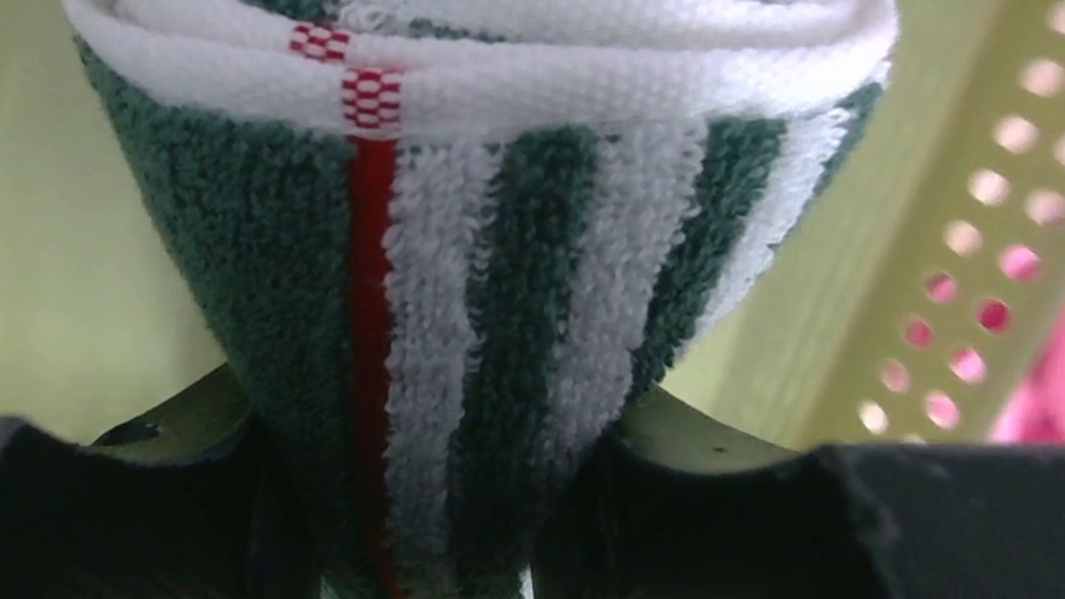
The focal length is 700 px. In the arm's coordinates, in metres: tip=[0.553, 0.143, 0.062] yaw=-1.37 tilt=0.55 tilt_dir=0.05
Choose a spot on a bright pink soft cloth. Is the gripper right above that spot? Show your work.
Bright pink soft cloth: at (1056, 413)
Spot straight below the gripper: (429, 300)
Offset right in the image ≈ 0.199 m
Offset up in the image ≈ -0.062 m
Image right, in the arm's axes = (cos(yaw), sin(yaw)) = (cos(-1.37), sin(-1.37)) = (0.199, -0.980)
Image up, in the arm's axes = (-sin(yaw), cos(yaw)) = (0.980, 0.199)
Move = offset right * image right + offset up * image up = 0.199 * (0.199, -0.980) + (-0.062) * (0.980, 0.199) = (-0.021, -0.207) m
Target = tip + move = (0.553, 0.143) + (-0.021, -0.207) = (0.532, -0.064) m
Length of the move = sqrt((-0.021)^2 + (-0.207)^2) = 0.208 m
Lined up (within 0.02 m)? 0.208 >= 0.02, so no
